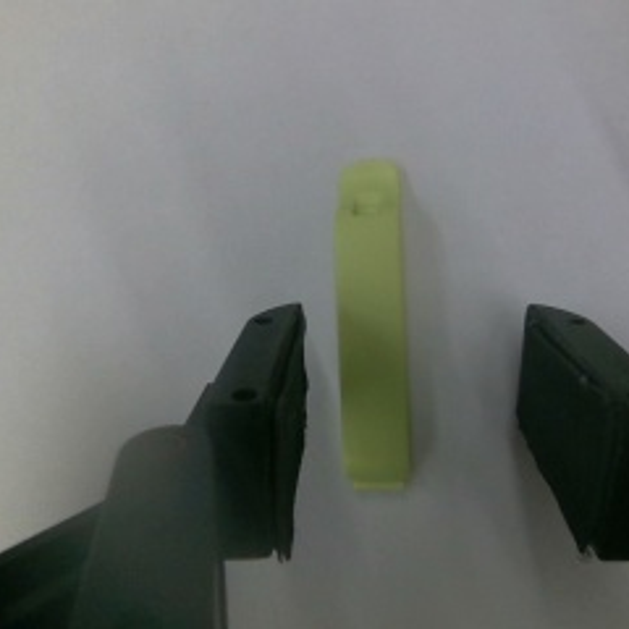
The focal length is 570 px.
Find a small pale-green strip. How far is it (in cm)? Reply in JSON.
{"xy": [373, 326], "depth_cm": 11.1}
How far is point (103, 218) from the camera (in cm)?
13.3
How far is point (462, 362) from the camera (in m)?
0.12
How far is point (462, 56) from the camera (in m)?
0.12
